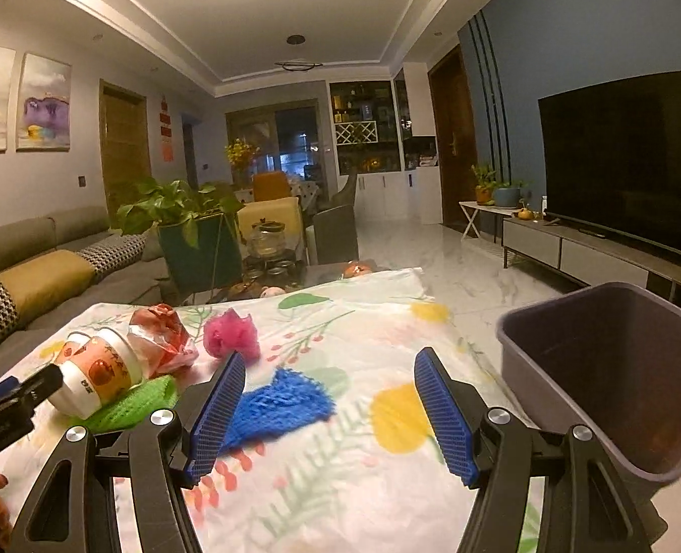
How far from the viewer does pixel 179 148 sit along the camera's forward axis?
12.073 ft

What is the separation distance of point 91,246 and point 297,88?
3981 mm

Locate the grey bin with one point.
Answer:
(623, 378)

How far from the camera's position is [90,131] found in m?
1.801

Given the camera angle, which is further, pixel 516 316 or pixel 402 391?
pixel 516 316

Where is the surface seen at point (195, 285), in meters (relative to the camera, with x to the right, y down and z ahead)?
(-0.296, 0.017, 0.591)

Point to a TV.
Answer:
(633,161)

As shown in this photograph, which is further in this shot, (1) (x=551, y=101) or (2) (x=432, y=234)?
(2) (x=432, y=234)

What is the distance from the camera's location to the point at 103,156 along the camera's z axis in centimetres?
207.8

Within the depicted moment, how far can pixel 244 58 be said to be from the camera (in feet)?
10.696

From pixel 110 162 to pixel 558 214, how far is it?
12.162ft

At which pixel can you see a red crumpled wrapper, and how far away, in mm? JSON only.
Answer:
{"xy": [161, 338], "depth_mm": 266}

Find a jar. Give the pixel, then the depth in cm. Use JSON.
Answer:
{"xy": [270, 239], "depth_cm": 101.5}

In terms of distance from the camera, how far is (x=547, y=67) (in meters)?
1.471

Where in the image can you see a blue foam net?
(280, 403)

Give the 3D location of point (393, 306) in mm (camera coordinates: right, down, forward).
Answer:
(66, 36, 380)

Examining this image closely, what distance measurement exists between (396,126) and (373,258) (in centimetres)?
278.4

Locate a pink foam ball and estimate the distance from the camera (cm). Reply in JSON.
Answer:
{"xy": [232, 335], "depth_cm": 30.0}

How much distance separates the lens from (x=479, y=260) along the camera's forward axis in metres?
2.350

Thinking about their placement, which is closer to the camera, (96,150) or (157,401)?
(157,401)

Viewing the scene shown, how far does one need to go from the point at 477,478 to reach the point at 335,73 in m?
5.148

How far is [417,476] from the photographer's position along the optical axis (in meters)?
0.154

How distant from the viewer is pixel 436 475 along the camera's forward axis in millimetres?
152
